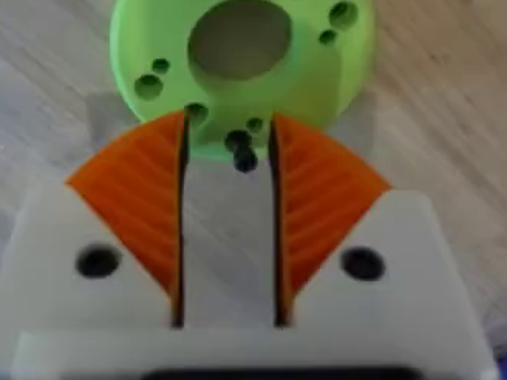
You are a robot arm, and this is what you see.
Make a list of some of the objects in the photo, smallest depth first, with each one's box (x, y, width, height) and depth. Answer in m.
- black plastic part: [340, 247, 46, 36]; 0.112 m
- black plastic part: [233, 147, 25, 26]; 0.203 m

